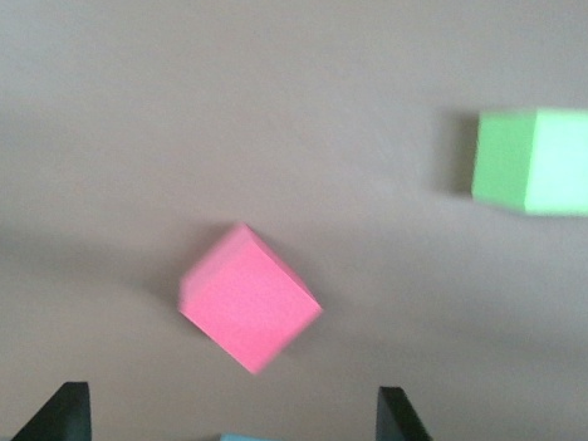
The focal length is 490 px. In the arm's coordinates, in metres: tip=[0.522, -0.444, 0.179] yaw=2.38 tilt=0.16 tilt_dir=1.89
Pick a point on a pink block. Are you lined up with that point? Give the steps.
Pink block: pixel (243, 295)
Where the gripper would land: (217, 299)
Gap right in the image ≈ 0.014 m
Gap up in the image ≈ 0.001 m
Image right, in the arm's axes = (cos(yaw), sin(yaw)) = (cos(2.38), sin(2.38)) = (-0.724, 0.690)
Image up, in the arm's axes = (-sin(yaw), cos(yaw)) = (-0.690, -0.724)
Move = gap right * image right + gap up * image up = 0.014 * (-0.724, 0.690) + 0.001 * (-0.690, -0.724) = (-0.011, 0.009) m
Target = tip + move = (0.522, -0.444) + (-0.011, 0.009) = (0.511, -0.435) m
Distance to move = sqrt((-0.011)^2 + 0.009^2) = 0.014 m
Lined up (within 0.02 m)? 0.014 < 0.02, so yes
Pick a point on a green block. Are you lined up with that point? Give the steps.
Green block: pixel (547, 161)
Where the gripper would land: (217, 299)
Gap right in the image ≈ 0.205 m
Gap up in the image ≈ 0.075 m
Image right, in the arm's axes = (cos(yaw), sin(yaw)) = (cos(2.38), sin(2.38)) = (-0.724, 0.690)
Image up, in the arm's axes = (-sin(yaw), cos(yaw)) = (-0.690, -0.724)
Move = gap right * image right + gap up * image up = 0.205 * (-0.724, 0.690) + 0.075 * (-0.690, -0.724) = (-0.200, 0.087) m
Target = tip + move = (0.522, -0.444) + (-0.200, 0.087) = (0.322, -0.357) m
Distance to move = sqrt((-0.200)^2 + 0.087^2) = 0.218 m
Lined up (within 0.02 m)? 0.218 >= 0.02, so no
